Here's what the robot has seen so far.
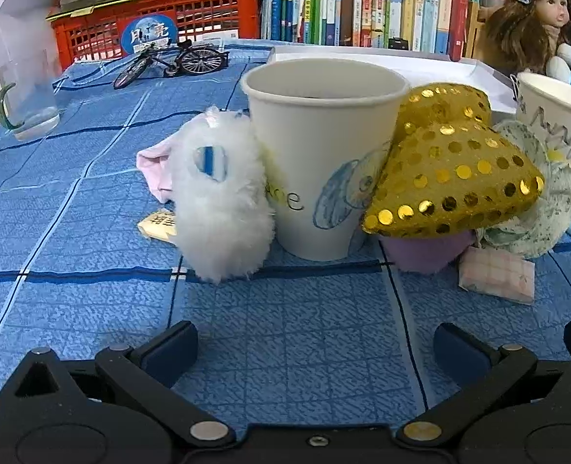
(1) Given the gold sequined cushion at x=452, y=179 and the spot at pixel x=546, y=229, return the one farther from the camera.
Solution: The spot at pixel x=546, y=229
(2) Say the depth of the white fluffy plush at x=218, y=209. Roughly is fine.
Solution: 0.15 m
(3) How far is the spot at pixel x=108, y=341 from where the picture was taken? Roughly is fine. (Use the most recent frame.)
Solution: 0.15 m
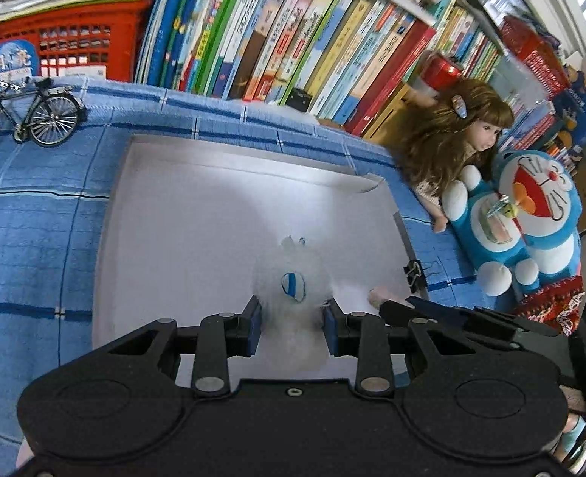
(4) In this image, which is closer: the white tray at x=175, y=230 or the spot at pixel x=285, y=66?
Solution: The white tray at x=175, y=230
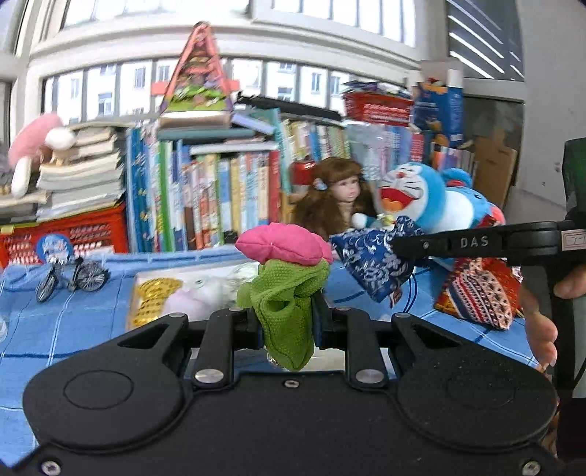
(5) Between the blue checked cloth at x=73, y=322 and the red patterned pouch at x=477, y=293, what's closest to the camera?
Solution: The blue checked cloth
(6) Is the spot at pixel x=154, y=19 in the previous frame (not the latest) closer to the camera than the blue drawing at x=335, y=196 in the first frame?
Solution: No
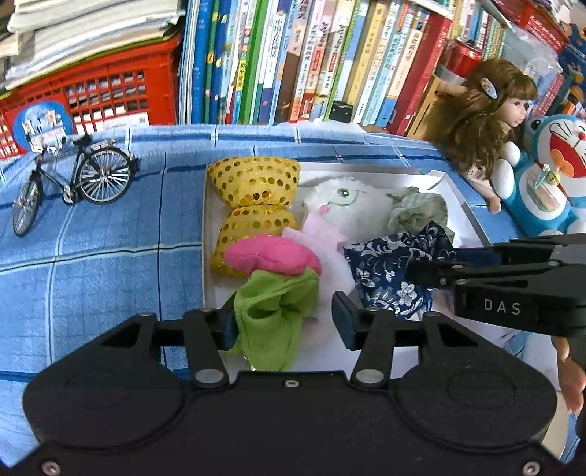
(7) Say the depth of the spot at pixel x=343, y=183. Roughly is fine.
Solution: 0.26 m
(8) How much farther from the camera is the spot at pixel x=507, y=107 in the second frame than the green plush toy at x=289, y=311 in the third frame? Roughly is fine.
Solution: 0.20 m
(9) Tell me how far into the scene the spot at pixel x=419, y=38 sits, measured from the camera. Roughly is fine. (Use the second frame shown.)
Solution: 0.30 m
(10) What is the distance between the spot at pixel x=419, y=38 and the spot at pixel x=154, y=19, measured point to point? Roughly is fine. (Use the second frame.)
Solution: 0.35 m
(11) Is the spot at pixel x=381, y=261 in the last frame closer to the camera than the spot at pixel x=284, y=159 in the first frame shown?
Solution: No
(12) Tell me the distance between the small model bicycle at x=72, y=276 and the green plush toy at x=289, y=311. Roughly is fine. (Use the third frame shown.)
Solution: 0.54 m
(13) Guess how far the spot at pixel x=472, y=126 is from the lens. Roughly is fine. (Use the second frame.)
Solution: 0.34 m
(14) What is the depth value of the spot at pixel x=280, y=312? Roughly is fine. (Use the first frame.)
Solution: 0.17 m
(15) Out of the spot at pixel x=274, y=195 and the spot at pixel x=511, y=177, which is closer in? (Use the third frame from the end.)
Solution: The spot at pixel x=274, y=195
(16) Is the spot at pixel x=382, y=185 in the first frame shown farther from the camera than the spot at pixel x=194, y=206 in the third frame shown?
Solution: No
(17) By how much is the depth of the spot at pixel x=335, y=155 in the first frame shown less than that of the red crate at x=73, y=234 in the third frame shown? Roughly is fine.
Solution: 0.30 m
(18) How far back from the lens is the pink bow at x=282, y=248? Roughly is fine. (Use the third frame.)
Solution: 0.13 m
